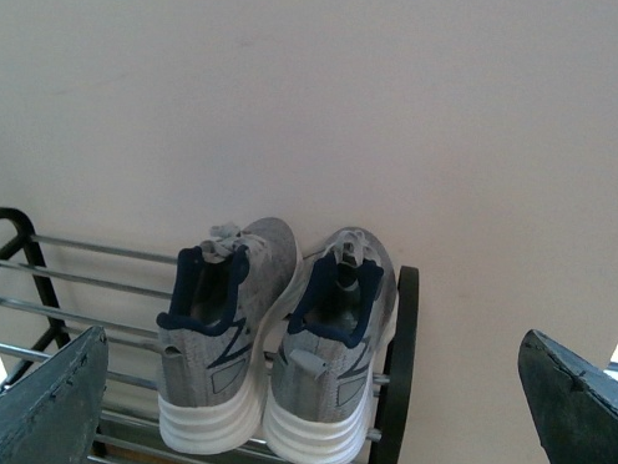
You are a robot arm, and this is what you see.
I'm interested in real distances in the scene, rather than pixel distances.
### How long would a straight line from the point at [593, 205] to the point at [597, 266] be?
They're about 7.4 cm apart.

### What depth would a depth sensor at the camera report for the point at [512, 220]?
52.3 cm or so.

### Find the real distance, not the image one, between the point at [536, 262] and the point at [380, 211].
It's about 17.5 cm.

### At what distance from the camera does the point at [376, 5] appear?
Looks like 43.8 cm.

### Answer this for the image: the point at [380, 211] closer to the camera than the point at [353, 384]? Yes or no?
no

